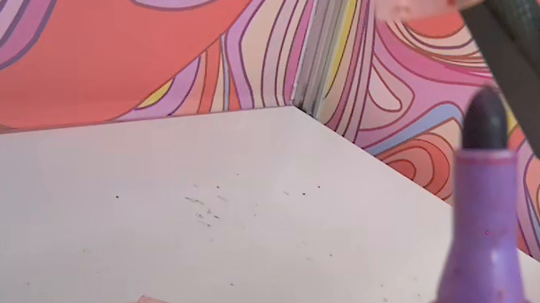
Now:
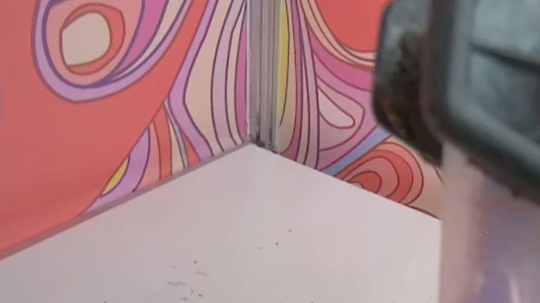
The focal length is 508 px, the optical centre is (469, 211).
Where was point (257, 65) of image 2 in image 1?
[317, 31]
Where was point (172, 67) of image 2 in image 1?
[238, 3]
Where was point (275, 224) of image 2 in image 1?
[305, 177]
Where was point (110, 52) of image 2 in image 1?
out of view
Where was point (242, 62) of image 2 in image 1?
[304, 23]
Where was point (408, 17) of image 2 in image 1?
moved
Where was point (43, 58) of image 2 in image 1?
out of view
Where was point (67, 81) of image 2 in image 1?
out of view
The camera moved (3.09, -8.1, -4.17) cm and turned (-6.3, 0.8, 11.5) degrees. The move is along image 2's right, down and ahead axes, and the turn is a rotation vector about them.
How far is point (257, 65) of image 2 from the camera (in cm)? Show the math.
Same point in image 1: (317, 31)
Lens distortion: small, but non-square pixels can throw off triangulation
Depth ≈ 81.9 cm
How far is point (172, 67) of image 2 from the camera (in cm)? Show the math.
Same point in image 1: (238, 3)
Lens distortion: small, but non-square pixels can throw off triangulation
Depth ≈ 68.5 cm
